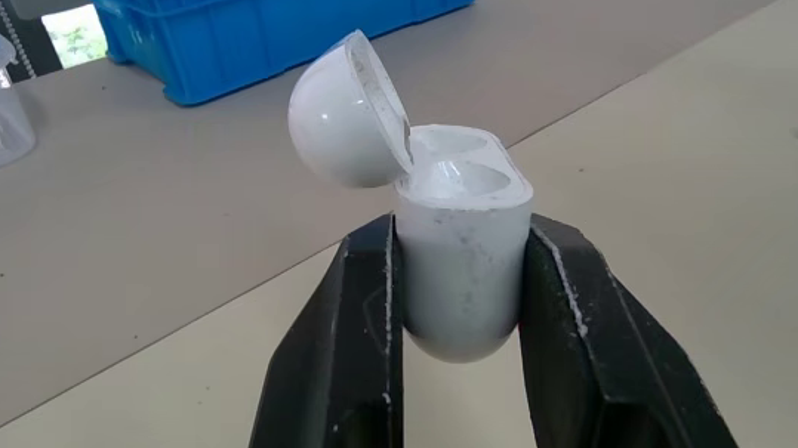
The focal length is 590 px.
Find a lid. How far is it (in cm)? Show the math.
Location: (348, 126)
Opposite edges: (317, 59), (377, 185)
Span in the image = √((377 - 317)² + (185 - 59)²) = 140 px
Physical span ≈ 1.9 cm
Depth = focal length × physical span / span in the image = 590 × 1.9 / 140 = 8.0 cm
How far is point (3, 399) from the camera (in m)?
0.209
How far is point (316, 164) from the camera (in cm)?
8.3
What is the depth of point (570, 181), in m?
0.281
